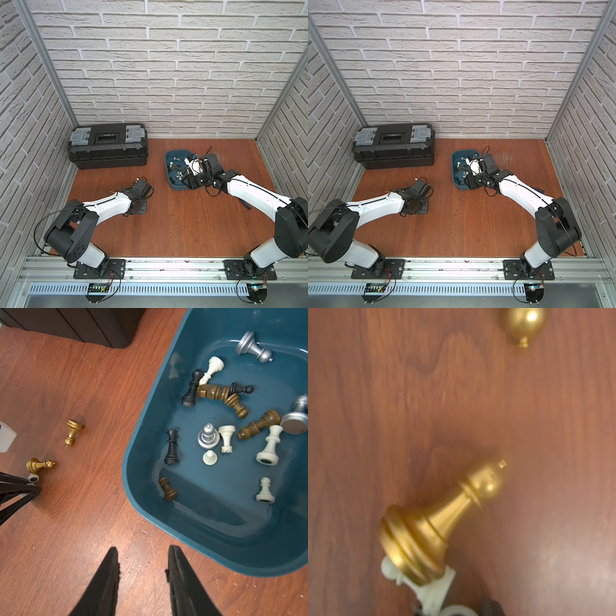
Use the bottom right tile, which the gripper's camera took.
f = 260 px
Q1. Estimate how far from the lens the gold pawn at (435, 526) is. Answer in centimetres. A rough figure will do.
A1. About 8 centimetres

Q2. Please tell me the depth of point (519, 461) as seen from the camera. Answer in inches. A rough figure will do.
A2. About 4 inches

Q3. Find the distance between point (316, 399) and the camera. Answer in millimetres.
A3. About 92 millimetres

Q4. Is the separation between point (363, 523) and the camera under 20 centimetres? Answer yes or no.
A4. Yes

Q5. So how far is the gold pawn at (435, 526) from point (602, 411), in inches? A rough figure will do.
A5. About 3 inches

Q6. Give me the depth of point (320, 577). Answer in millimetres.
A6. About 100 millimetres

